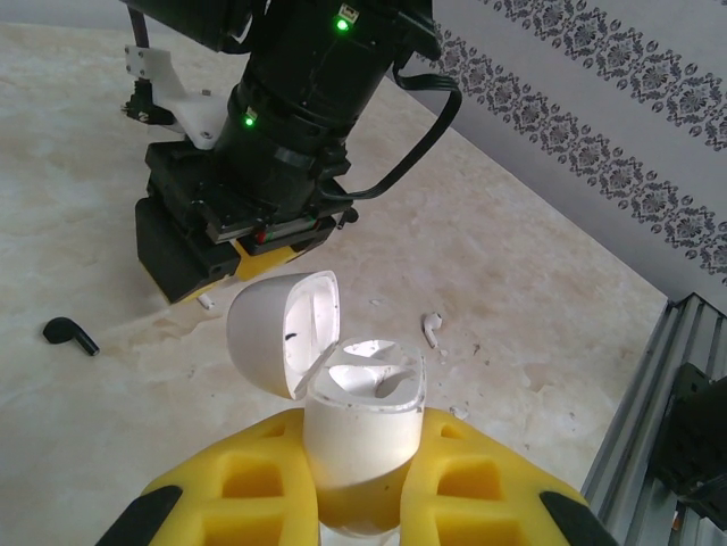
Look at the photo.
how far behind the white charging case located at (361, 424), depth-wise, is the spot at (660, 261) (cm)?
=> about 62.1 cm
Tell me the distance from the camera to the spot at (247, 387). Measure in cm.
=> about 29.4 cm
Distance to the spot at (682, 197) exceeds distance to the spot at (16, 273) by how much (cm)?
=> about 36.0 cm
More than 9 cm between the camera and the spot at (224, 220)?
=> yep
Is the spot at (126, 292) nearer to the camera than the spot at (364, 341), or the other way round?
=> the spot at (364, 341)
